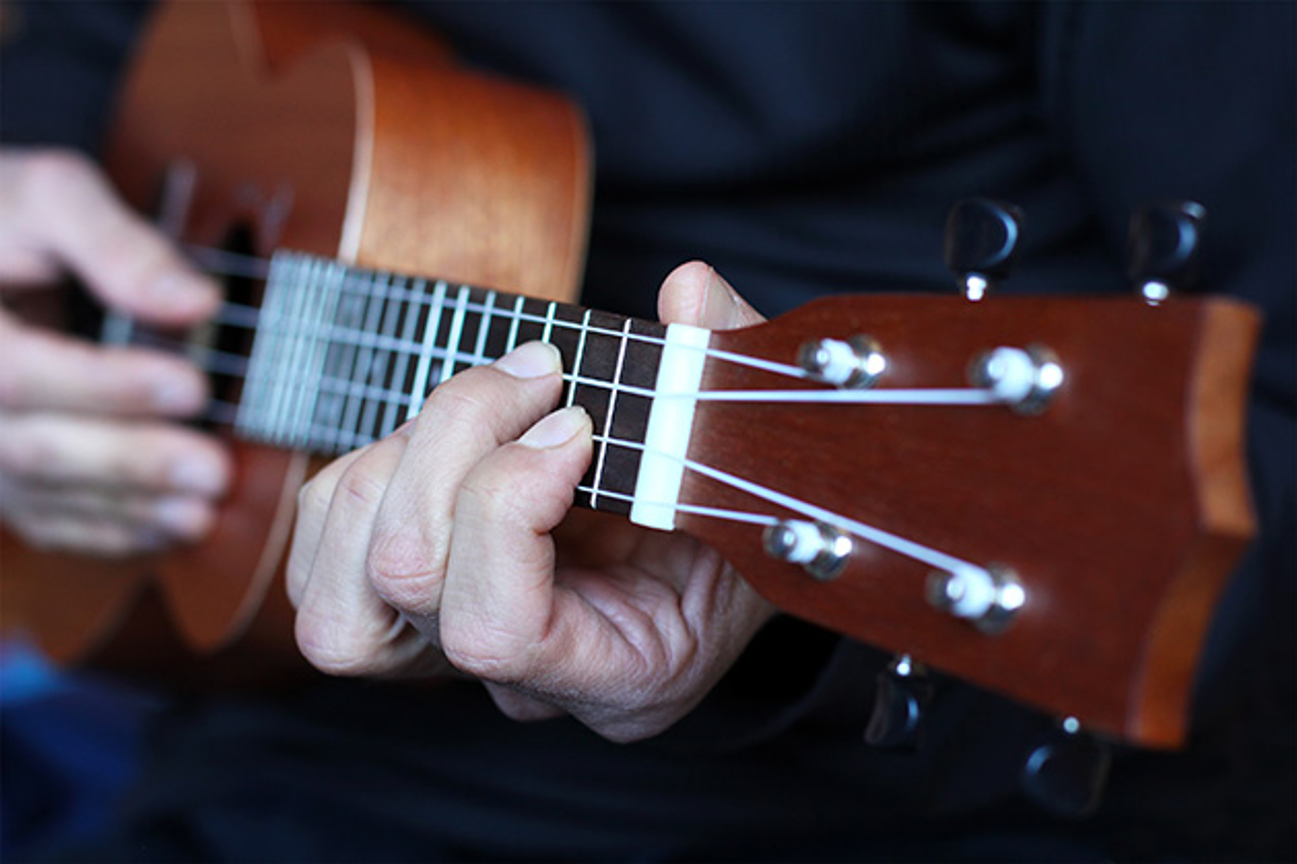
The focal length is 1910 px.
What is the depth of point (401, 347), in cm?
41.6
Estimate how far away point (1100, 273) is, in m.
0.453
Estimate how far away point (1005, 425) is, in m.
0.297
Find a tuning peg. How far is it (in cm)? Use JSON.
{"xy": [1166, 248], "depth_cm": 30.8}
